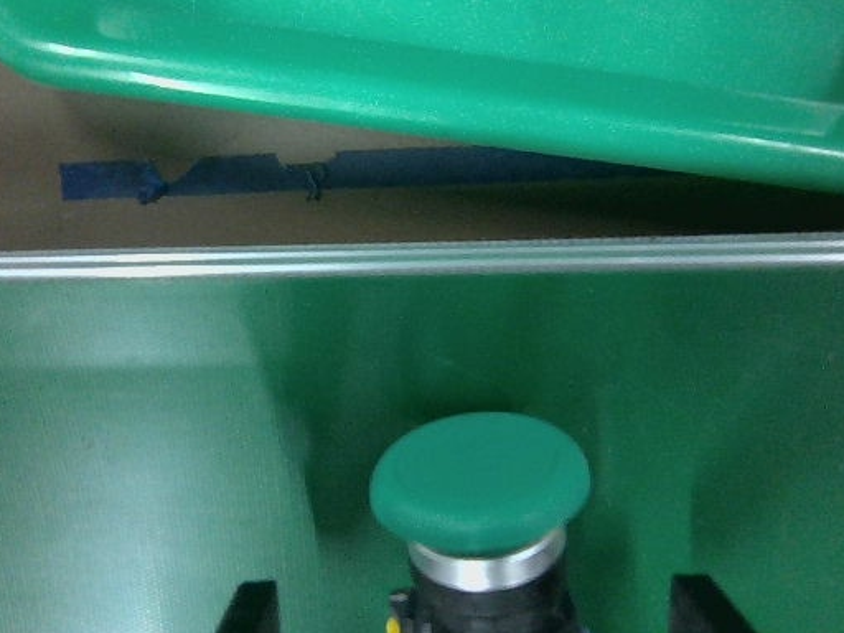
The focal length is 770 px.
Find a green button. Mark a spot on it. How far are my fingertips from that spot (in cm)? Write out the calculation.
Where the fingertips would meet: pixel (470, 605), depth: about 16.0 cm
Green button: pixel (482, 482), depth: about 13.7 cm
Forward = object depth - fingertip depth = 13.7 - 16.0 = -2.3 cm
Right of the fingertips: about 0.0 cm
Down from the fingertips: about -3.0 cm
Straight-line distance = sqrt(forward^2 + right^2 + down^2) = sqrt((-2.3)^2 + 0.0^2 + (-3.0)^2) = 3.8 cm
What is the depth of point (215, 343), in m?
0.149
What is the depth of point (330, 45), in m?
0.190
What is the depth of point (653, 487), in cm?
15.7
